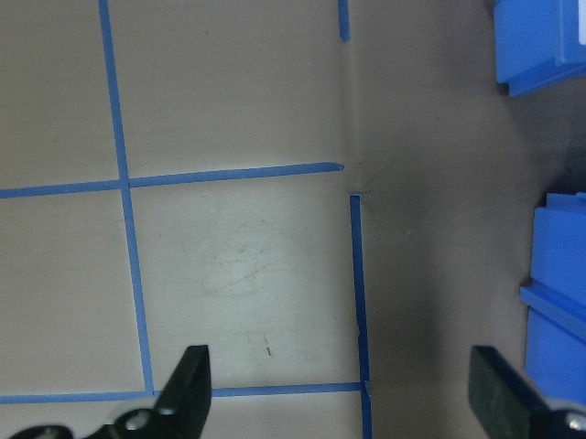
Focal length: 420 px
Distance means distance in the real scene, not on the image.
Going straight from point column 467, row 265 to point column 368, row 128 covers 17.3 cm.
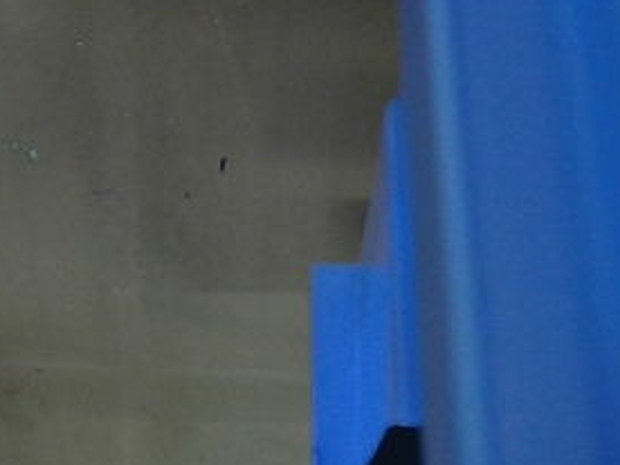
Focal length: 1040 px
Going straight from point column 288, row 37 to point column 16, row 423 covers 21.4 cm.
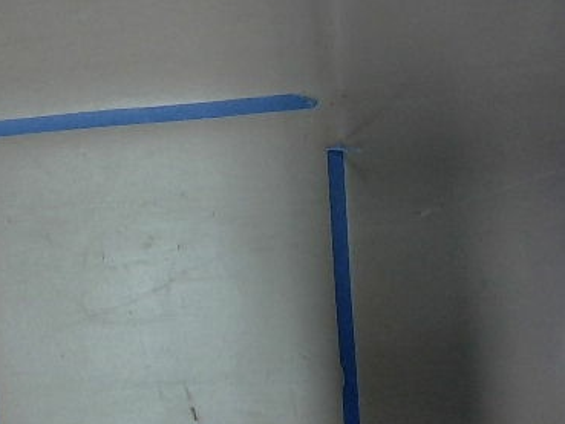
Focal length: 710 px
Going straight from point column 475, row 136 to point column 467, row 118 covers 1.2 cm.
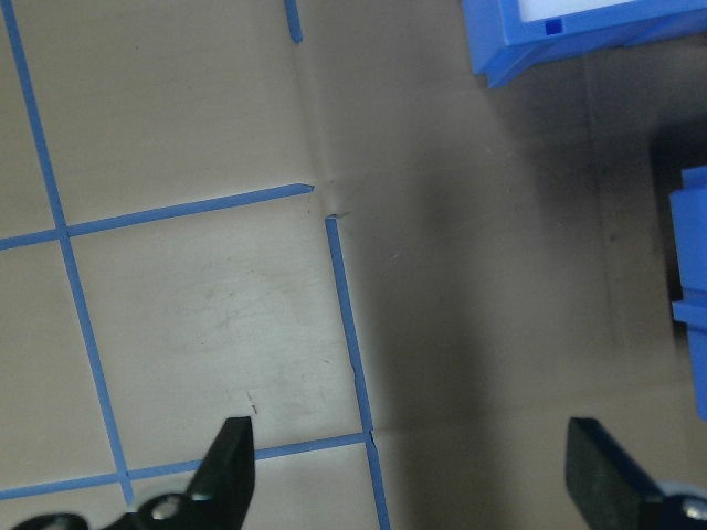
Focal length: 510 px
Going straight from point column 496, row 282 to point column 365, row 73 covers 21.6 cm.
